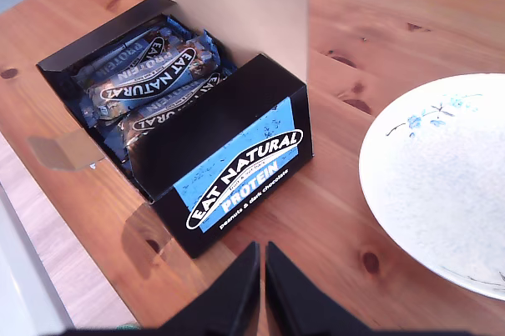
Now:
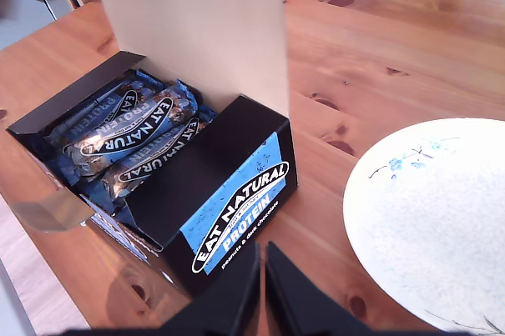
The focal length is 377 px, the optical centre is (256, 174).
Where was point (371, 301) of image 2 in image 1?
[384, 257]
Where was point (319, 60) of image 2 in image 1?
[336, 16]
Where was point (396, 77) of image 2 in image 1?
[417, 33]
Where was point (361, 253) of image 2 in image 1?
[377, 209]
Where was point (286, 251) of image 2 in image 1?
[300, 208]
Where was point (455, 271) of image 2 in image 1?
[472, 228]
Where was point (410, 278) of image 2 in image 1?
[425, 235]
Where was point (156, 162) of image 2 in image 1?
[170, 114]
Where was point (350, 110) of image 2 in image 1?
[368, 67]
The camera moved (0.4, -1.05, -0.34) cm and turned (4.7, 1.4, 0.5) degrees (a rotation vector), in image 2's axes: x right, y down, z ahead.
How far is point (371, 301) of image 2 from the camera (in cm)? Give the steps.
Same point in image 1: (384, 257)
Lens distortion: small
With the camera's turn undone = (384, 257) rotated by (-4.7, -1.4, -0.5) degrees = (377, 288)
Parallax in y = 288 - 301 = -13 px
Pixels from centre = 288 - 174 = 114 px
Depth = (focal length * move down - pixels from centre * move ahead) / parallax = (377 * (-1.05) - 114 * (-0.34)) / (-13) = (-395.85 - (-38.76)) / (-13) = -357.09 / (-13) = 27.5 cm
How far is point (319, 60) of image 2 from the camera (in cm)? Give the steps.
Same point in image 1: (336, 16)
Lens distortion: small
With the camera's turn undone = (336, 16) rotated by (-4.7, -1.4, -0.5) degrees = (323, 51)
Parallax in y = 51 - 60 = -9 px, too small to triangulate
Depth by eye: about 48.9 cm
